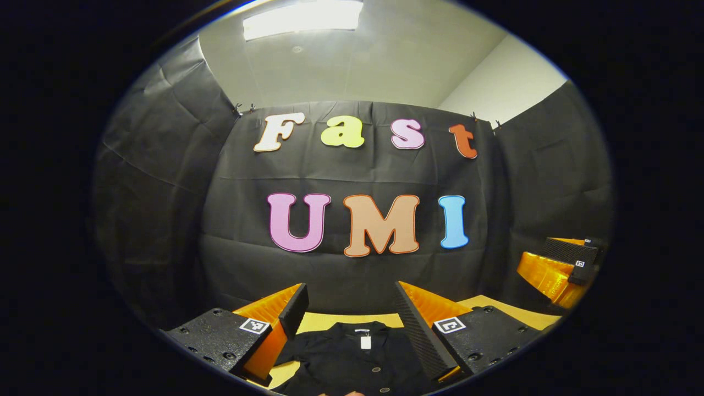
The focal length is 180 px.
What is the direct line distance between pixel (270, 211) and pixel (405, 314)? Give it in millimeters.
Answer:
773 mm or so.
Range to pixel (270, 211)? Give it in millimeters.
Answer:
Pixel (270, 211) sits about 744 mm away.
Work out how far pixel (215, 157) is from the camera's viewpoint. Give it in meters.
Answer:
Close to 0.782 m.
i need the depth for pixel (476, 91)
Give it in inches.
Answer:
Around 43.9 in.
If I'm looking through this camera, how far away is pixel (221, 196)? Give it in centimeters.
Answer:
74.9 cm, roughly.
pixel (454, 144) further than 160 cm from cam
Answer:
Nope
